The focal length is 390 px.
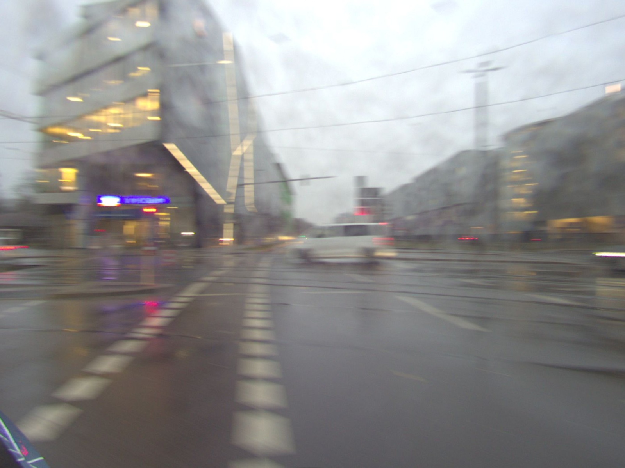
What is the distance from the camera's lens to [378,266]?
1824 centimetres

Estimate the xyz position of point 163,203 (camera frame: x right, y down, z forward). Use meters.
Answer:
(-14.88, -2.98, 39.00)

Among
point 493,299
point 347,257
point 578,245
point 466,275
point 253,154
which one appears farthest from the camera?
point 253,154

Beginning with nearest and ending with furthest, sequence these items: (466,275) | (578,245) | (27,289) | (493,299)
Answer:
(493,299) < (27,289) < (466,275) < (578,245)

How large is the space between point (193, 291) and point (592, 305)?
8.64m

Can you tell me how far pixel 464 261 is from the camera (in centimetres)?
1964

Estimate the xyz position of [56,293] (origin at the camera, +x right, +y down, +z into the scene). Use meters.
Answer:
(-6.27, 1.41, 9.54)

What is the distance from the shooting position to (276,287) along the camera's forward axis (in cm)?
1048

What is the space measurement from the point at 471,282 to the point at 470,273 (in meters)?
2.78

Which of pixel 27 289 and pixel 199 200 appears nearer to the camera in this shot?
pixel 27 289

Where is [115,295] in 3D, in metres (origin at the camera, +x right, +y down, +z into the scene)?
(-4.69, 1.41, 9.25)

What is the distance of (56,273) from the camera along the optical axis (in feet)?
49.1

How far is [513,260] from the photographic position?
18.8m

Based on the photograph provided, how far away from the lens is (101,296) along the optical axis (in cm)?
917

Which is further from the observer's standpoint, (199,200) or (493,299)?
(199,200)

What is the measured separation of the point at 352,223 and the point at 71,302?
495 inches

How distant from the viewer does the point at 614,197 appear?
201 feet

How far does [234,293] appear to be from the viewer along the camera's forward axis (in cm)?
951

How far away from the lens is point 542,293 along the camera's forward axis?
898 centimetres

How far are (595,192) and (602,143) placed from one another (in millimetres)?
7898

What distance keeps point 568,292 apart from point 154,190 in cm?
4876

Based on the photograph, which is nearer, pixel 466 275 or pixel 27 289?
pixel 27 289

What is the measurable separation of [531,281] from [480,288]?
8.67ft
